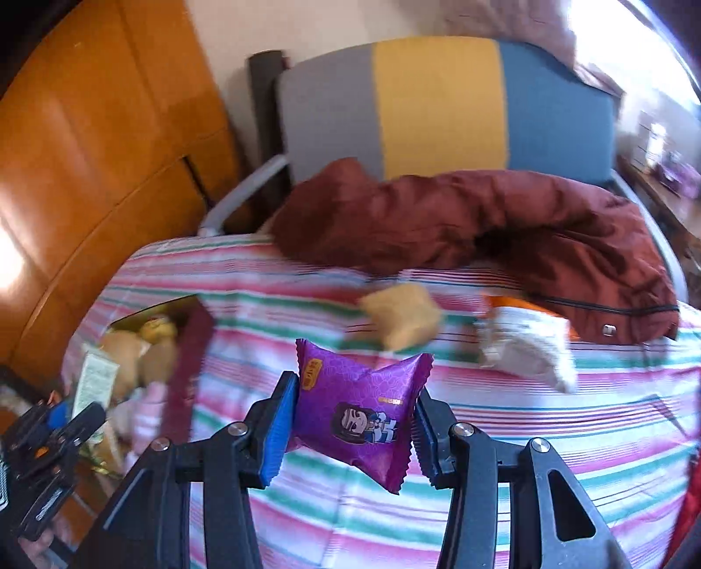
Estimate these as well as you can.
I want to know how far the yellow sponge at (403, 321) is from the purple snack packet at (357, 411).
approximately 17.1 cm

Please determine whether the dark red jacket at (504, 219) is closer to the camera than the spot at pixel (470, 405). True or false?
false

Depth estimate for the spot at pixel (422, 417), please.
approximately 8.6 cm

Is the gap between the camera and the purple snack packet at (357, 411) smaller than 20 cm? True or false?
true

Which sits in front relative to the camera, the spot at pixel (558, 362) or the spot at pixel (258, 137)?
the spot at pixel (558, 362)

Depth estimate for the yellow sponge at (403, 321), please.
approximately 25.6 cm

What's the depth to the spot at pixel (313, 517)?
approximately 18.3 cm

